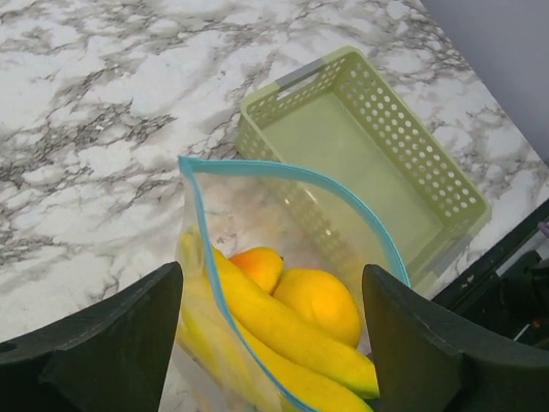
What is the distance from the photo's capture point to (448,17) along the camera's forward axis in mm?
773

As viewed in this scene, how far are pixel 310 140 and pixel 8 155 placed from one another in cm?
36.3

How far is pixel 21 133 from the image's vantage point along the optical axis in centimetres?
46.1

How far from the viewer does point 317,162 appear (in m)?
0.562

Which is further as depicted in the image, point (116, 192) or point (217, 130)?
point (217, 130)

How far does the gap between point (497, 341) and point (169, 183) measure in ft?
1.474

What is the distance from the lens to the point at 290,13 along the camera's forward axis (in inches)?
26.01

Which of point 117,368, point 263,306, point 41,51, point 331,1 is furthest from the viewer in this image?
point 331,1

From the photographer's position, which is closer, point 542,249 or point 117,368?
point 117,368

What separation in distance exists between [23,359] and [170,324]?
0.233 feet

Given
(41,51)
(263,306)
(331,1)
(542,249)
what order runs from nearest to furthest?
1. (263,306)
2. (41,51)
3. (542,249)
4. (331,1)

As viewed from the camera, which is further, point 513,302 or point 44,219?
point 513,302

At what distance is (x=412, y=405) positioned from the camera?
8.9 centimetres

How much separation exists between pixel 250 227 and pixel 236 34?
30.2 cm

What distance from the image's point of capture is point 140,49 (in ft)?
1.805

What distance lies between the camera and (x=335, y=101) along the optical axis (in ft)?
2.005

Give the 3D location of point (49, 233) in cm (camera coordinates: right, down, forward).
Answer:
(-23.6, 2.9, 43.0)

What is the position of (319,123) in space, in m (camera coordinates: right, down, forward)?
(0.066, -0.118, 0.587)

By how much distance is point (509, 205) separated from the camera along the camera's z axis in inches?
25.43

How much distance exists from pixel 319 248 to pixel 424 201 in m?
0.194

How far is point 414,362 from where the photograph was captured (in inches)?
3.44

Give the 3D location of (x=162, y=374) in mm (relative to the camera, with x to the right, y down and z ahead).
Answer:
(-35, 53, 126)

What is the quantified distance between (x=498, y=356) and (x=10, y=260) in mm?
459
